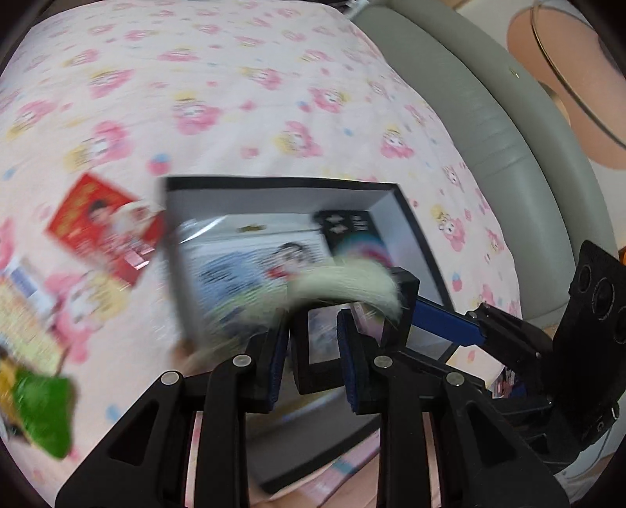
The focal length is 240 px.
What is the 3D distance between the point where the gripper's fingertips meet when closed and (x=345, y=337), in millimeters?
40

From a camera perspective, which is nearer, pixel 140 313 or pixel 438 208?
pixel 140 313

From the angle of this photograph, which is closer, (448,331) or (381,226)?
(448,331)

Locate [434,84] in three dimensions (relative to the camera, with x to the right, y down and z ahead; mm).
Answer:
(428, -592, 596)

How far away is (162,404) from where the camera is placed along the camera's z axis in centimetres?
5.1

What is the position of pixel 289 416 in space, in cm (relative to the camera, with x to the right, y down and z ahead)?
(-2.3, 16.7, 20.6)

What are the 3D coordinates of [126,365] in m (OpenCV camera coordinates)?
(-0.169, 0.101, 0.153)

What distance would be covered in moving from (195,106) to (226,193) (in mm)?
224

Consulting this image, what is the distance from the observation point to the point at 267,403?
0.065 m

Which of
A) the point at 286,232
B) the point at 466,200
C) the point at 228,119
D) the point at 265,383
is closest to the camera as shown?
the point at 265,383

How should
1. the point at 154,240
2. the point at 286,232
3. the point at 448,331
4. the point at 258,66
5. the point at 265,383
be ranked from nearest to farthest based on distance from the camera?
the point at 265,383 → the point at 448,331 → the point at 154,240 → the point at 286,232 → the point at 258,66

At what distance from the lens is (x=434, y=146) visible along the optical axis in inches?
20.96

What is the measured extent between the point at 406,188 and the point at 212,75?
0.436 metres

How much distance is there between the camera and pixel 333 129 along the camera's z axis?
0.422m

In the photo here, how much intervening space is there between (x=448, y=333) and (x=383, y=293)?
0.061 meters

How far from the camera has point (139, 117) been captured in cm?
23.1

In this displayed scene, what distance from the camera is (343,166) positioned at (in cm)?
40.4

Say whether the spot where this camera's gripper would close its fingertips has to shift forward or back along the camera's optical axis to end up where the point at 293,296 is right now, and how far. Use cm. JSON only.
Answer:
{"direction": "back", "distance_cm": 2.7}

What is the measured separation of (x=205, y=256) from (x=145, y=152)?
0.552 feet

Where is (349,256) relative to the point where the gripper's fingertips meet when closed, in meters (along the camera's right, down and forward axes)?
(0.048, -0.032, 0.170)

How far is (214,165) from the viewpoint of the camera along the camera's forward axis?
28.2 centimetres

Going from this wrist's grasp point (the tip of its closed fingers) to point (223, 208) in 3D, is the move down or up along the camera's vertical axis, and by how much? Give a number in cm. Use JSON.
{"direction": "up", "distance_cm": 7.9}

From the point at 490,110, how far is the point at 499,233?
1.364ft

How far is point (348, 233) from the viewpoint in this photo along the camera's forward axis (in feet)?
1.039

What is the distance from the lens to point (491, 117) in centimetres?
50.8

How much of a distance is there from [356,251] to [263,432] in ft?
0.798

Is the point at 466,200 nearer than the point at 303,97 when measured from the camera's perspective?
No
